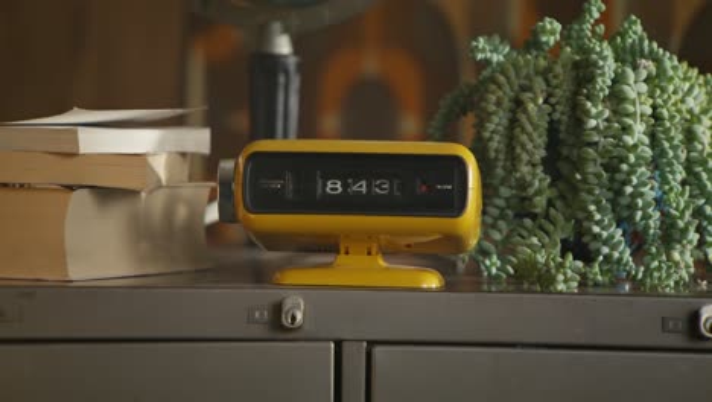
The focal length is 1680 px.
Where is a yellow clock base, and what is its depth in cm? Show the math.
Location: (361, 271)
Edge pixels: (279, 271), (438, 273)
Apparent span = √((438 − 279)² + (273 − 271)²) = 159 px
Physical span ≈ 11.4 cm
Depth = focal length × physical span ÷ apparent span = 1680 × 11.4 ÷ 159 = 120.5 cm
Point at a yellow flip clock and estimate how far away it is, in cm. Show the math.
Location: (353, 204)
Edge pixels: (219, 198), (478, 213)
Apparent span = √((478 − 219)² + (213 − 198)²) = 259 px
Physical span ≈ 18.2 cm
Depth = focal length × physical span ÷ apparent span = 1680 × 18.2 ÷ 259 = 118.1 cm
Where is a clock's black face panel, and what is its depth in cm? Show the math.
Location: (355, 183)
Edge pixels: (244, 181), (466, 186)
Apparent span = √((466 − 244)² + (186 − 181)²) = 222 px
Physical span ≈ 15.6 cm
Depth = focal length × physical span ÷ apparent span = 1680 × 15.6 ÷ 222 = 118.1 cm
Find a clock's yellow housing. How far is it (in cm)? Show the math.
Location: (362, 229)
Edge pixels: (238, 216), (478, 226)
Apparent span = √((478 − 238)² + (226 − 216)²) = 240 px
Physical span ≈ 17.2 cm
Depth = focal length × physical span ÷ apparent span = 1680 × 17.2 ÷ 240 = 120.4 cm
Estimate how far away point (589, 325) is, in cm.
116.6
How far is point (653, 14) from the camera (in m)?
1.653
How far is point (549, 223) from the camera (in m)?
1.275
